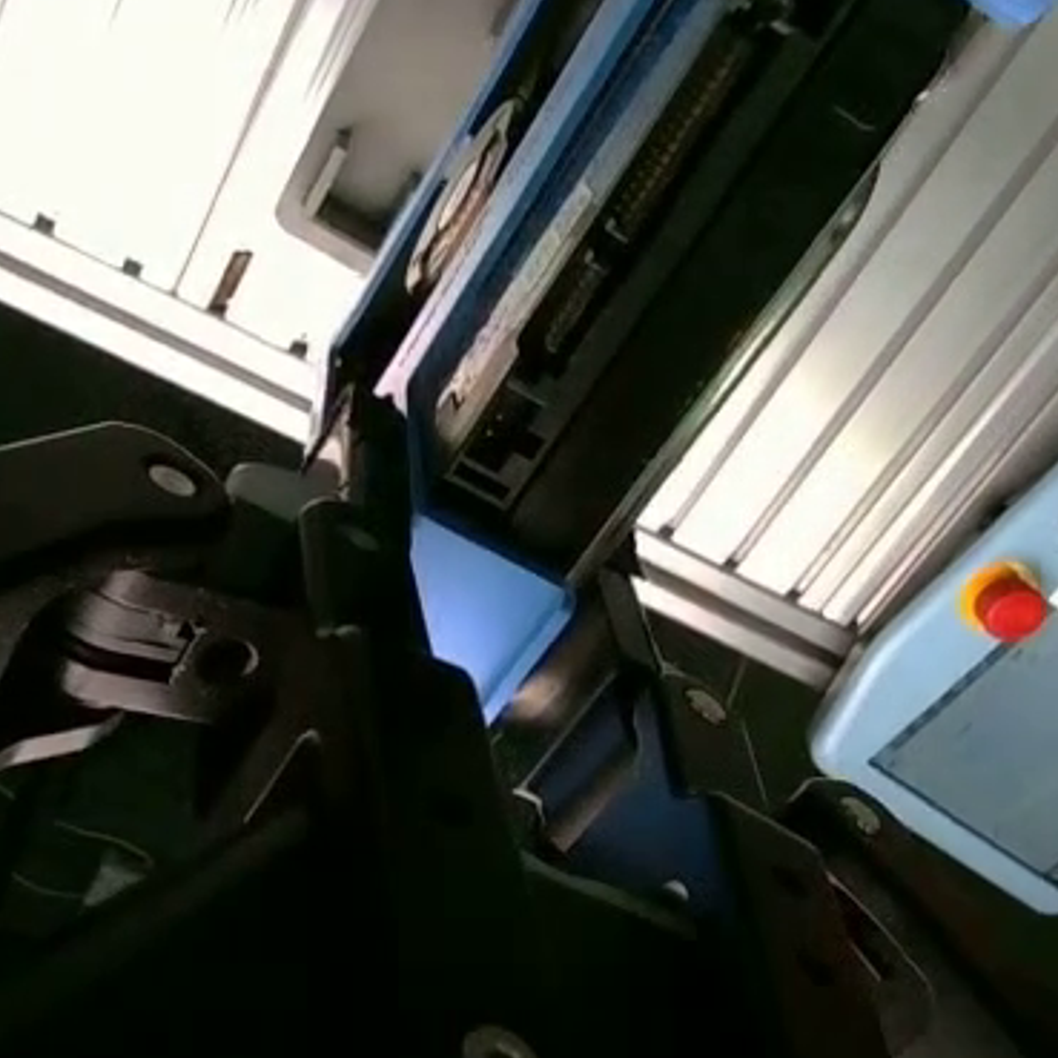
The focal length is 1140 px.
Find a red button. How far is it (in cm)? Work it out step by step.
Location: (1013, 609)
Edge pixels: (986, 584), (1034, 633)
Apparent size = sqrt((1034 - 986)**2 + (633 - 584)**2) = 69 px
Actual size ~ 3.1 cm
Depth = focal length * actual size / apparent size = 1140 * 3.1 / 69 = 51.2 cm
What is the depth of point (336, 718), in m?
0.09
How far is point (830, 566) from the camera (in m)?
0.57
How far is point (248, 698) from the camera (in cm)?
10.9
